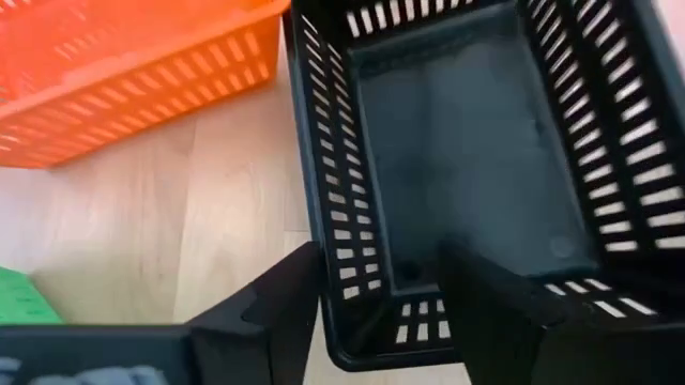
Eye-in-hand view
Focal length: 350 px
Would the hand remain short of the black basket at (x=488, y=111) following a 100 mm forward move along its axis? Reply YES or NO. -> NO
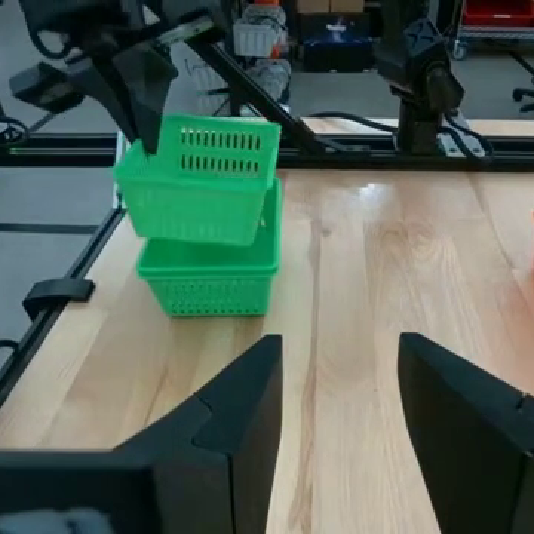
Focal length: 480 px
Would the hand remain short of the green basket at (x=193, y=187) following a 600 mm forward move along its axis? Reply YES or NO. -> NO
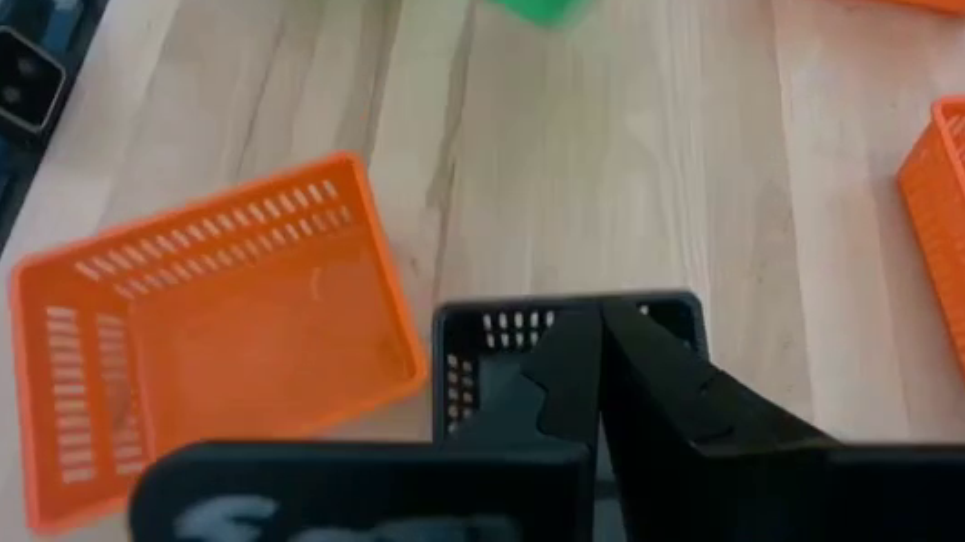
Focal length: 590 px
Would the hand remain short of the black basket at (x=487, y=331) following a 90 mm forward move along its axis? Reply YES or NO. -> YES
